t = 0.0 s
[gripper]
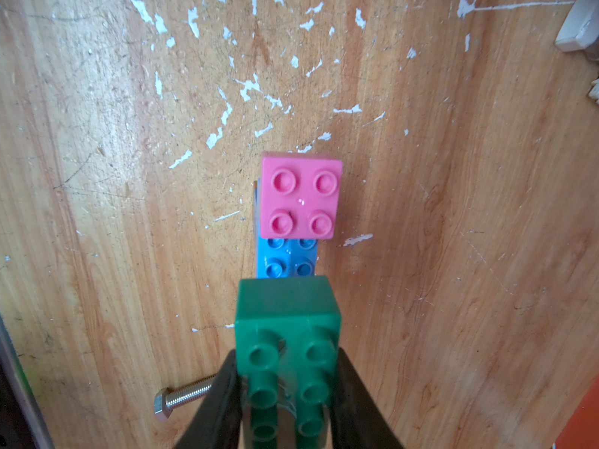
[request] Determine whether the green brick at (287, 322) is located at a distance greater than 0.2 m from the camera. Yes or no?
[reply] no
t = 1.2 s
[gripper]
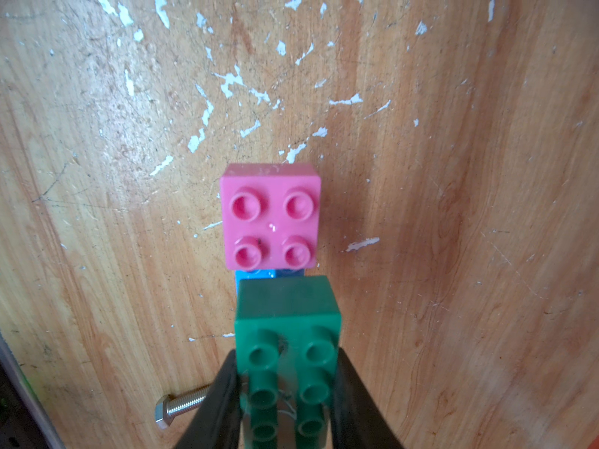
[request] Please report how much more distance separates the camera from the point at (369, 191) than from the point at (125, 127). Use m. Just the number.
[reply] 0.04
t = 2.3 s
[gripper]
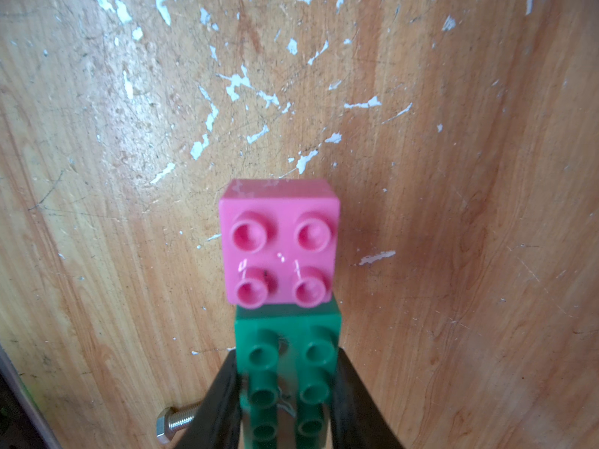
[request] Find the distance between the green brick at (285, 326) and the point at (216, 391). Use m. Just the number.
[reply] 0.03
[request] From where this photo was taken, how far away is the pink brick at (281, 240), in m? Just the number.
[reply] 0.07
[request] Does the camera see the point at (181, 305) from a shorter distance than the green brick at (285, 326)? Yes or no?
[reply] no
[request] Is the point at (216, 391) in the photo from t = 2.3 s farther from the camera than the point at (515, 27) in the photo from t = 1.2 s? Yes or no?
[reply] no
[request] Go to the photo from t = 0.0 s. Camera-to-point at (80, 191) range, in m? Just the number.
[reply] 0.17
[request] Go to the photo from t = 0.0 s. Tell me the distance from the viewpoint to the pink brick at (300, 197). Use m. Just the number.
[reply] 0.10
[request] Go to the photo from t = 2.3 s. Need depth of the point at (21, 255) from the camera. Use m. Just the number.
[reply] 0.16
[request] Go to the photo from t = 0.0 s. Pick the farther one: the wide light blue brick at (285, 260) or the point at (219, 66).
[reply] point at (219, 66)
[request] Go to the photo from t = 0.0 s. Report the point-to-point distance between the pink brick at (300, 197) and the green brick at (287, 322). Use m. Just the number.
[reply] 0.05
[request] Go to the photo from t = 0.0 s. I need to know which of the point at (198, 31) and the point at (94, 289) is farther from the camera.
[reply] point at (94, 289)
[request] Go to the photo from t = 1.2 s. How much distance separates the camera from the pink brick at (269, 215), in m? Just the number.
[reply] 0.08
